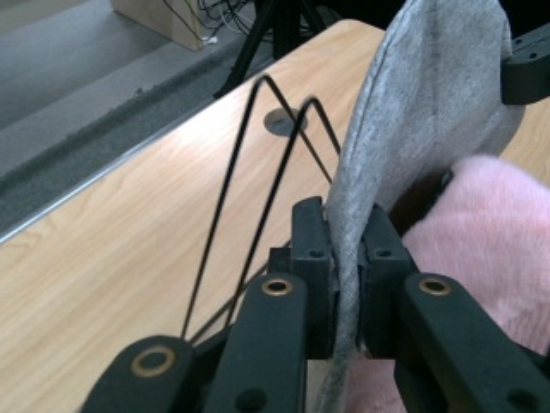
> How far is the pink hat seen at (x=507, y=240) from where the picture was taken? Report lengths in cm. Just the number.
9.5
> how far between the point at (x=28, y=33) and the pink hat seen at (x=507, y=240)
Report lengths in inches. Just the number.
80.0
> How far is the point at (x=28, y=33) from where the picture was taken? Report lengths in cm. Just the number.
163.2
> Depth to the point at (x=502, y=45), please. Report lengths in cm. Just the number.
14.6
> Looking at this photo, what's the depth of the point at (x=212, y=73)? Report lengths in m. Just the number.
1.470
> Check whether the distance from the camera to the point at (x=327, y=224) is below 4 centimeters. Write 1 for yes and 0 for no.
0
